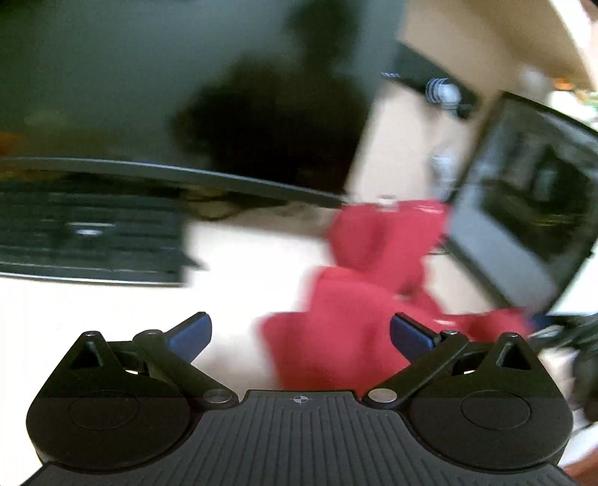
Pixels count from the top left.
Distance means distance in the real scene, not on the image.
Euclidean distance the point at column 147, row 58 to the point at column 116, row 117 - 7.2 cm.
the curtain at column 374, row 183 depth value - Can't see any curtain.
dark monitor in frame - Yep.
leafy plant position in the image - Leafy plant not found.
